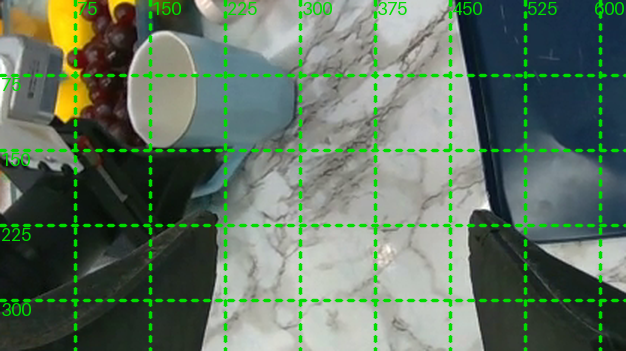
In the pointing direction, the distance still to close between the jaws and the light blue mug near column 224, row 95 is 8.4 inches.
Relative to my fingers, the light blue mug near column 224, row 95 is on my left.
